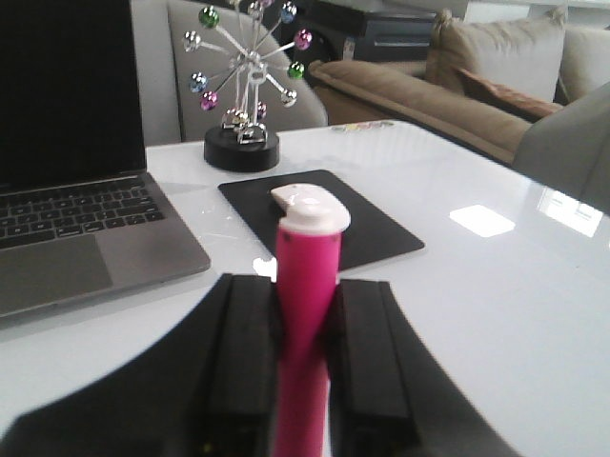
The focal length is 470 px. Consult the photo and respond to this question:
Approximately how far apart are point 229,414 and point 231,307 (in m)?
0.029

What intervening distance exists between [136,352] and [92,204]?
0.212 meters

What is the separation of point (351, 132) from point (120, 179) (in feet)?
1.328

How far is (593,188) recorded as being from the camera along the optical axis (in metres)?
0.798

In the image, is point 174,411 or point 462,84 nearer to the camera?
point 174,411

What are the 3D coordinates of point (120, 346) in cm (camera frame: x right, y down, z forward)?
(-13.3, 9.9, 33.8)

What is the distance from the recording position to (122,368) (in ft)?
0.247

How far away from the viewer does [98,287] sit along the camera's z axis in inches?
14.84

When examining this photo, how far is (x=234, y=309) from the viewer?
9.9cm

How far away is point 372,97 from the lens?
1.452 m

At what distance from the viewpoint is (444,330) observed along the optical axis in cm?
38.8

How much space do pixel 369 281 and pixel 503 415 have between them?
0.270 m

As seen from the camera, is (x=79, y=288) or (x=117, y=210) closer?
(x=79, y=288)

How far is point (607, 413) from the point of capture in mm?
330

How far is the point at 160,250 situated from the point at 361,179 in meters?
0.306

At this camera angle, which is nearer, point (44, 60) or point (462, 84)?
point (44, 60)

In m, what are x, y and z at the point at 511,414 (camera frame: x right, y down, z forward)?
(0.140, 0.141, 0.321)

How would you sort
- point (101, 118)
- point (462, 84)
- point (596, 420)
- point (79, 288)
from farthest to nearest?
point (462, 84), point (101, 118), point (79, 288), point (596, 420)

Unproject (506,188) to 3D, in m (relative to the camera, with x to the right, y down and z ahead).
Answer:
(0.283, -0.027, 0.663)

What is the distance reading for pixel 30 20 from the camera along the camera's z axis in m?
0.462

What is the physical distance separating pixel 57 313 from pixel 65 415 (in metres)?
0.338

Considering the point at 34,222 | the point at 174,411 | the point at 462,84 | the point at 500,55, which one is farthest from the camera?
the point at 500,55

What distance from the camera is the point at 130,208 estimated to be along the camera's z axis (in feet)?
1.595
